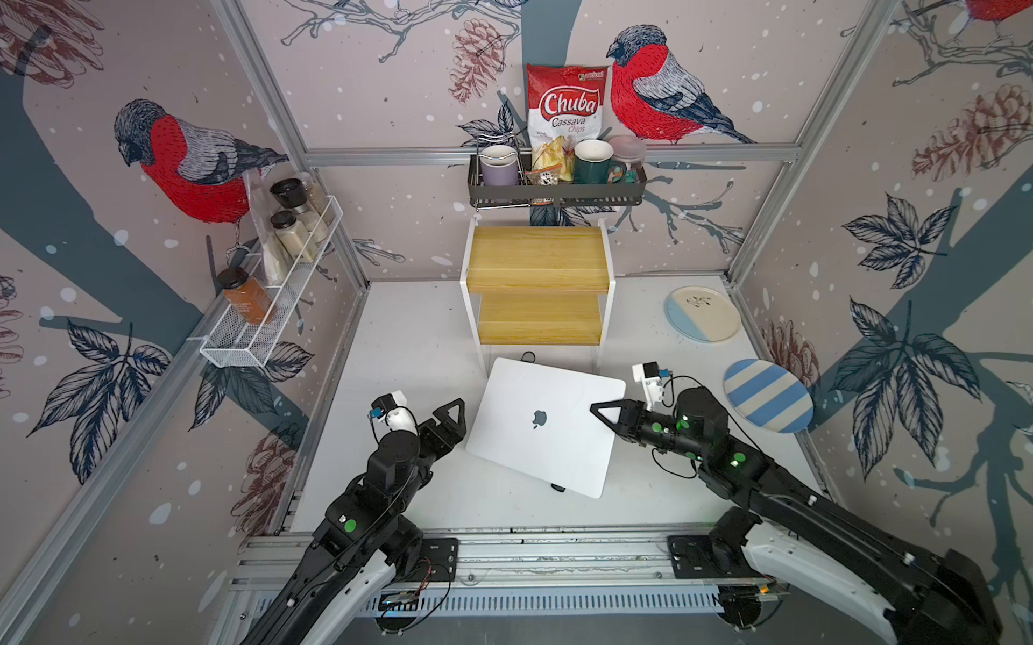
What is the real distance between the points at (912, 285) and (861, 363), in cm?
19.2
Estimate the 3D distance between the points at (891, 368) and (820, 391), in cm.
19.6
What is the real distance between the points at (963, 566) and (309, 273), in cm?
105.8
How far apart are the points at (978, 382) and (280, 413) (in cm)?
128.5
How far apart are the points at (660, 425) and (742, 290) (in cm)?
81.2
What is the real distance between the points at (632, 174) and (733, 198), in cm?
39.0
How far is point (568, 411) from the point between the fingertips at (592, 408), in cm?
5.9
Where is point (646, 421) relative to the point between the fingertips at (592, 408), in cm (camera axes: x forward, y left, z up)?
-7.4, -8.0, -0.3
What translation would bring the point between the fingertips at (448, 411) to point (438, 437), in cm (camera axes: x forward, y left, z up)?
-10.9, -0.5, -1.5
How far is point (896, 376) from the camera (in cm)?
73.4
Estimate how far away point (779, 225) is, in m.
1.070
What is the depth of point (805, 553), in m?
0.574
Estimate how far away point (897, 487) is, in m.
0.733
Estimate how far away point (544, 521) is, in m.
0.787
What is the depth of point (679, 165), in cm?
102.5
